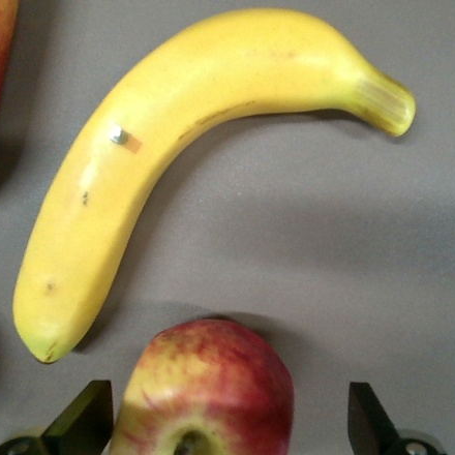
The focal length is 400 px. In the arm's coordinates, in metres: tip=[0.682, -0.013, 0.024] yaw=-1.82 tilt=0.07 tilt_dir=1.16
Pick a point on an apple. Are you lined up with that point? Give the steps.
Apple: at (204, 413)
Where the gripper would land: (230, 404)
Offset right in the picture ≈ -0.004 m
Offset up in the picture ≈ 0.012 m (measured parallel to the ground, though from here the point appears below the landing spot)
Picture right, in the arm's axes = (cos(yaw), sin(yaw)) = (cos(-1.82), sin(-1.82)) = (-0.247, -0.969)
Picture up, in the arm's axes = (-sin(yaw), cos(yaw)) = (0.969, -0.247)
Move = offset right * picture right + offset up * picture up = -0.004 * (-0.247, -0.969) + 0.012 * (0.969, -0.247) = (0.013, 0.001) m
Target = tip + move = (0.682, -0.013) + (0.013, 0.001) = (0.695, -0.012) m
Distance to move = sqrt(0.013^2 + 0.001^2) = 0.013 m
Lined up (within 0.02 m)? 0.013 < 0.02, so yes
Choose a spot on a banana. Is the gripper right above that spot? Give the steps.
Banana: at (146, 122)
Where the gripper would land: (230, 404)
Offset right in the picture ≈ -0.027 m
Offset up in the picture ≈ 0.112 m
Picture right, in the arm's axes = (cos(yaw), sin(yaw)) = (cos(-1.82), sin(-1.82)) = (-0.247, -0.969)
Picture up, in the arm's axes = (-sin(yaw), cos(yaw)) = (0.969, -0.247)
Move = offset right * picture right + offset up * picture up = -0.027 * (-0.247, -0.969) + 0.112 * (0.969, -0.247) = (0.115, -0.002) m
Target = tip + move = (0.682, -0.013) + (0.115, -0.002) = (0.797, -0.015) m
Distance to move = sqrt(0.115^2 + (-0.002)^2) = 0.115 m
Lined up (within 0.02 m)? 0.115 >= 0.02, so no
